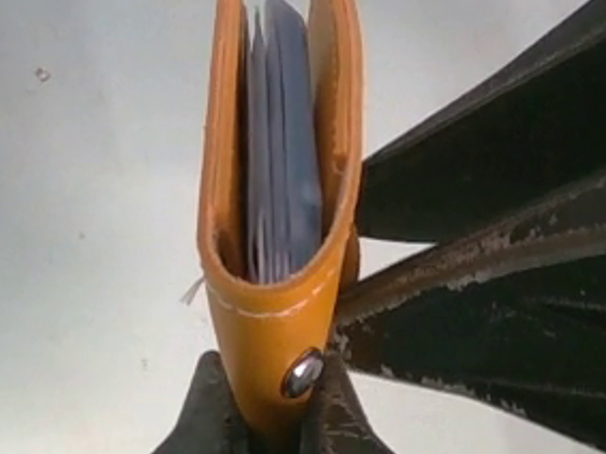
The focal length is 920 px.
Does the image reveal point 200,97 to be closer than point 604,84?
No

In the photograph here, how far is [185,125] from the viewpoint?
296mm

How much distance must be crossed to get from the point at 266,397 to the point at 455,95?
1.043 feet

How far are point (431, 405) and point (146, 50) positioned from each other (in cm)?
17.0

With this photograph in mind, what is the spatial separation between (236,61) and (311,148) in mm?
16

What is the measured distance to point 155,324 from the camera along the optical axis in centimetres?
27.1

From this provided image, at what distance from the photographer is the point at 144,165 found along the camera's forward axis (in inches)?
11.07

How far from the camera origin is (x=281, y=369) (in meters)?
0.104

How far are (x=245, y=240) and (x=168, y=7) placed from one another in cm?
20.7

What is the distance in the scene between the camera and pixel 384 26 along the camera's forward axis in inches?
15.05

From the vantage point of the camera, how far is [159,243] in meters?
0.279

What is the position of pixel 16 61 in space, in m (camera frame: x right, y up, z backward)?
(-0.080, 0.046, -0.257)

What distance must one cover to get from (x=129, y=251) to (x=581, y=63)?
155 mm

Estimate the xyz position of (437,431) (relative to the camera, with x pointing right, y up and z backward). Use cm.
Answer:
(5.2, -7.9, -35.2)

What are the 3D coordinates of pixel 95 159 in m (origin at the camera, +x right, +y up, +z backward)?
(-0.061, 0.019, -0.269)

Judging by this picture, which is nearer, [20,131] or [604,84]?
[604,84]

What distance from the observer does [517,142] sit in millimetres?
166

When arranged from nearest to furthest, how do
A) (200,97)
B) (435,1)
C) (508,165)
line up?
1. (508,165)
2. (200,97)
3. (435,1)

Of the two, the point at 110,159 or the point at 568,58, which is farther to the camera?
the point at 110,159

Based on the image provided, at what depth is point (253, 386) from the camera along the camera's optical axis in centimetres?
10.6

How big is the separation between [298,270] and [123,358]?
0.563ft

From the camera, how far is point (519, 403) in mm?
154

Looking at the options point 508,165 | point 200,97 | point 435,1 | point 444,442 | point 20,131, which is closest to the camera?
point 508,165
